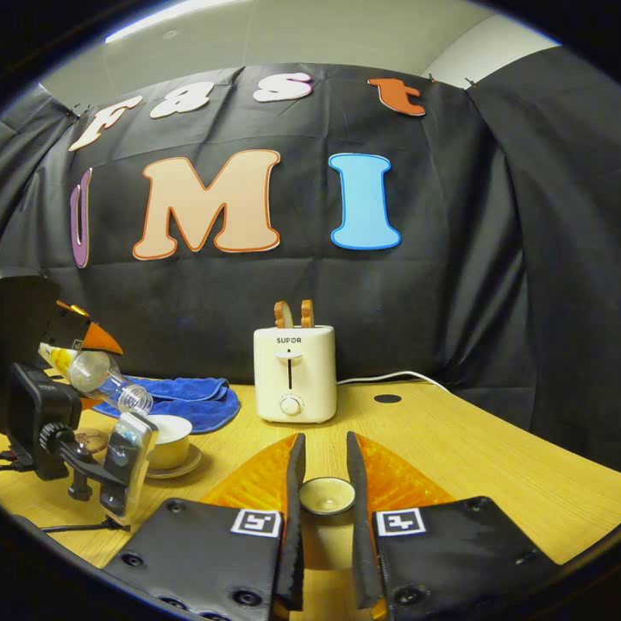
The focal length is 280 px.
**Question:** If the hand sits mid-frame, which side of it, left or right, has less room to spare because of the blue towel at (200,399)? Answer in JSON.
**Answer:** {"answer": "left"}

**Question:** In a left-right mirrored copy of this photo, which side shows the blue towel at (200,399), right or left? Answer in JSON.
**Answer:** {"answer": "right"}

